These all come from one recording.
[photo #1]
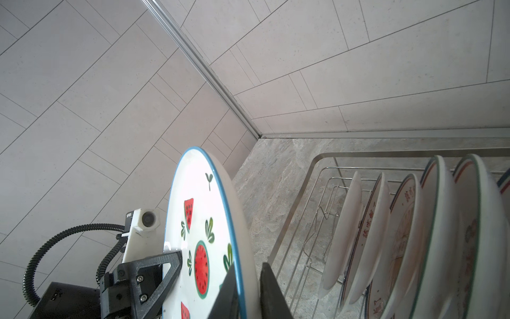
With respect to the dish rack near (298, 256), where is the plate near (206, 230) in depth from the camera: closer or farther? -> closer
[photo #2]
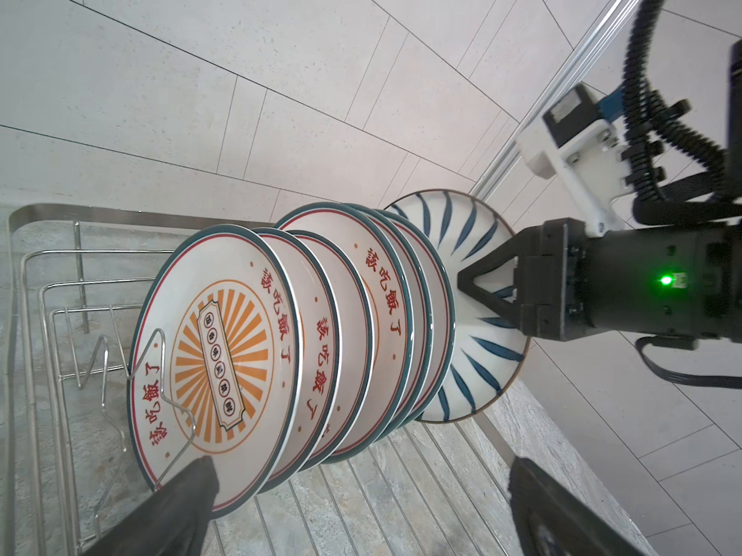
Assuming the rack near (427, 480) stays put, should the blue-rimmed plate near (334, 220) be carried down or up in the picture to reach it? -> down
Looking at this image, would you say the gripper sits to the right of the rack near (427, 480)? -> nope
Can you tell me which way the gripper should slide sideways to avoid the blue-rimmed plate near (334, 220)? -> right
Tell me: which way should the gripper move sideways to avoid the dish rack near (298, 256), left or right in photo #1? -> left
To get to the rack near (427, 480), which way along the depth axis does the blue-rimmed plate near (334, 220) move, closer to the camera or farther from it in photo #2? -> farther
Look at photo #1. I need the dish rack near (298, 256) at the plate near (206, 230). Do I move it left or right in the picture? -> left
